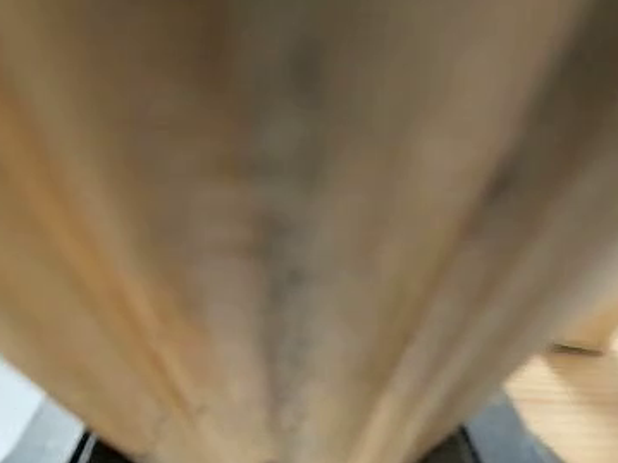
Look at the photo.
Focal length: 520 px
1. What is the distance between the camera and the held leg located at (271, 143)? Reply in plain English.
Around 1.5 in.
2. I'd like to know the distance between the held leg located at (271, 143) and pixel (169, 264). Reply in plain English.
Somewhere around 0.5 in.
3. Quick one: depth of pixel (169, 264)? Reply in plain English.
Approximately 1.7 in.
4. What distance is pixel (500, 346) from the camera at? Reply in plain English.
Roughly 2.1 in.
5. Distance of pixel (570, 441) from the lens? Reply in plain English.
I'd estimate 7.3 in.
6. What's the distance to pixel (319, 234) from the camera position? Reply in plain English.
Pixel (319, 234) sits about 1.6 in away.
